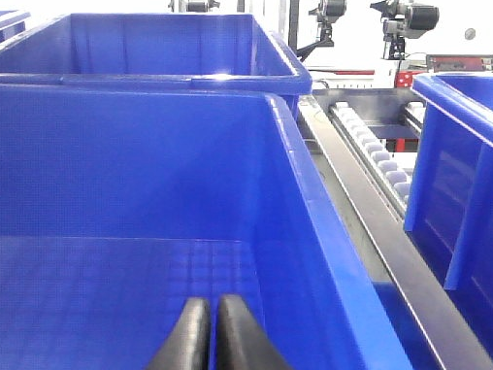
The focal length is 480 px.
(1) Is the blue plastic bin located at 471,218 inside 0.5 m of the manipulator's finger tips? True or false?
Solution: True.
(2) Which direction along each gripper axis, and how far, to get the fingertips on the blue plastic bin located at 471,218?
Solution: Right 0.211 m, then down 0.079 m, then forward 0.257 m.
